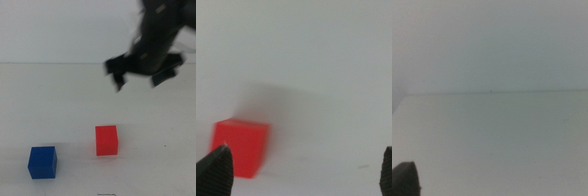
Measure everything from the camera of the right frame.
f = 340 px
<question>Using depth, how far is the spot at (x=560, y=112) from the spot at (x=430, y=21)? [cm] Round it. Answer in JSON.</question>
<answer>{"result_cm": 28}</answer>
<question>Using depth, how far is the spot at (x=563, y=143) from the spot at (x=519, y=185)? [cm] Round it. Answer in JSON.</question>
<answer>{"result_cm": 11}</answer>
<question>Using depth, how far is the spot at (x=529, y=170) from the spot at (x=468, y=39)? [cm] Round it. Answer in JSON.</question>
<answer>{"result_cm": 28}</answer>
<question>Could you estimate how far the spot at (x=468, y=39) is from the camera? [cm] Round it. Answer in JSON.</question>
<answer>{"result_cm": 62}</answer>
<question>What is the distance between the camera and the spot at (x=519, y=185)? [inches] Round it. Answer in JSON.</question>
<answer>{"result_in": 16}</answer>
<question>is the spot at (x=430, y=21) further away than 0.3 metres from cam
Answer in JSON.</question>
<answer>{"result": true}</answer>
